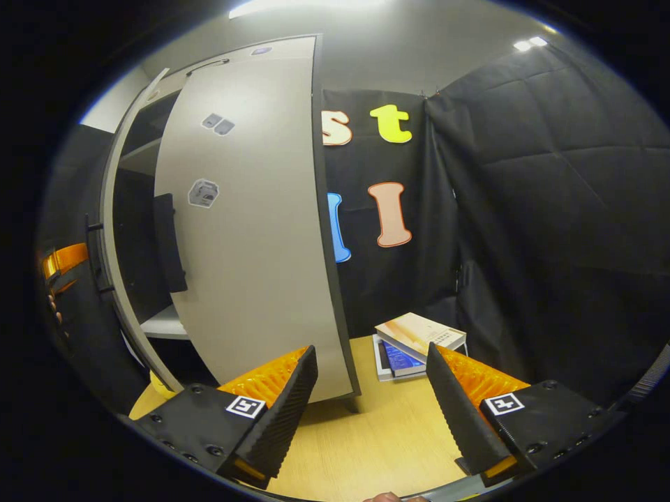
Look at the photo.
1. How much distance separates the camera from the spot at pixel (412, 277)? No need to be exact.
0.93 metres
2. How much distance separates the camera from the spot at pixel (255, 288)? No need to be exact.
0.29 metres
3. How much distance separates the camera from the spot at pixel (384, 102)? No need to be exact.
0.87 metres
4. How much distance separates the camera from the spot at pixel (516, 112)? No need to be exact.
0.40 metres
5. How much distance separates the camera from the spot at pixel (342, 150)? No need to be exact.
0.84 metres
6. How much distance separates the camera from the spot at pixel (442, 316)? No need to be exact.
0.93 metres
